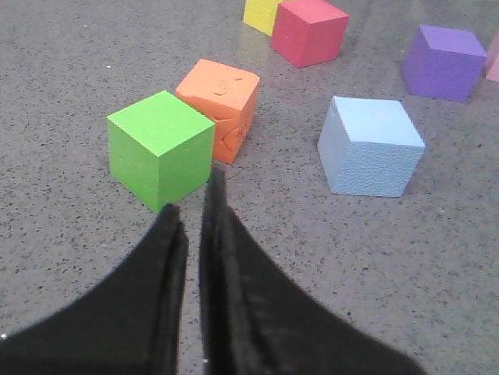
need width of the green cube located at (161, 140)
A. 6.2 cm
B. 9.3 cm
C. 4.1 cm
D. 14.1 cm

B. 9.3 cm

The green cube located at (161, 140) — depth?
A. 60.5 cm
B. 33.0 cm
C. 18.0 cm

B. 33.0 cm

